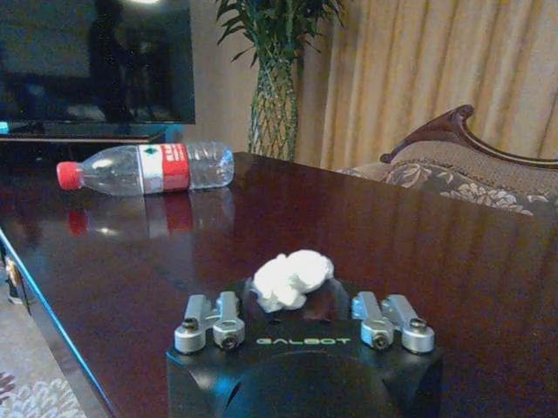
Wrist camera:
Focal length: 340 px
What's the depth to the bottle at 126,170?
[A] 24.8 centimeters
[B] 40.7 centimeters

[B] 40.7 centimeters

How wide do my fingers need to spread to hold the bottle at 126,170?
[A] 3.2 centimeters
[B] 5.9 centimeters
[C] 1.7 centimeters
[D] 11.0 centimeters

[B] 5.9 centimeters

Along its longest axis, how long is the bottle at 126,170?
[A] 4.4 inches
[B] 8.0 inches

[B] 8.0 inches

